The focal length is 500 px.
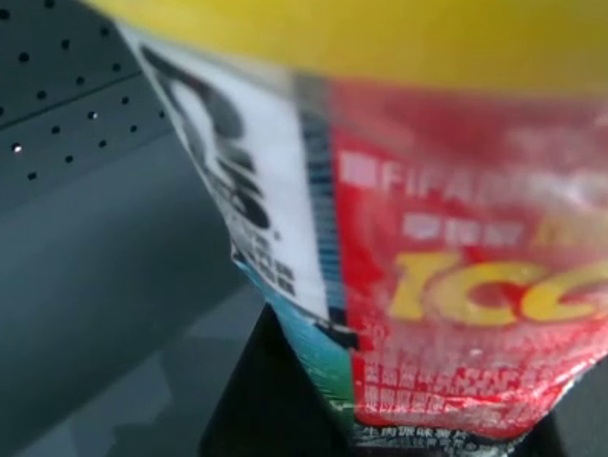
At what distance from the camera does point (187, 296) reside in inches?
12.28

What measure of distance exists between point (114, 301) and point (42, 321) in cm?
3.7

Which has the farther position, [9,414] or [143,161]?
[143,161]

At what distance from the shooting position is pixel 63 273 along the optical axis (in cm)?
31.6

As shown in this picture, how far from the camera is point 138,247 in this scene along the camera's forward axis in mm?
332

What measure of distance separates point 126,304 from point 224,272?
0.191 feet

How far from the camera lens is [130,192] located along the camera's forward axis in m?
0.361

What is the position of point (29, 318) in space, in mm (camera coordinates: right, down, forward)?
(-148, 49, 296)

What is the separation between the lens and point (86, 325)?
29.6cm

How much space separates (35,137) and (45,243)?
66 millimetres

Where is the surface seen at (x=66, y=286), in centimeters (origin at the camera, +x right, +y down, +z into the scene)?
(-13.5, 3.3, 31.0)

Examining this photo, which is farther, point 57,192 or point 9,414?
point 57,192

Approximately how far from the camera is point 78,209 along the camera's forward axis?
34.8 cm

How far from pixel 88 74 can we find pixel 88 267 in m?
0.123

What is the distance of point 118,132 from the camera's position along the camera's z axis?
1.221ft

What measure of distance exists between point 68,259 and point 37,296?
2.8 cm

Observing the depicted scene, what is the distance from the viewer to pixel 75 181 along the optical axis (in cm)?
36.1

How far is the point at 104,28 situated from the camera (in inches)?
13.24

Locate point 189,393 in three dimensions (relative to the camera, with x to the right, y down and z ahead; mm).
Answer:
(-59, 87, 274)

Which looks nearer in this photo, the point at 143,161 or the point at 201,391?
the point at 201,391

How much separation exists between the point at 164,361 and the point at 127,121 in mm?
179
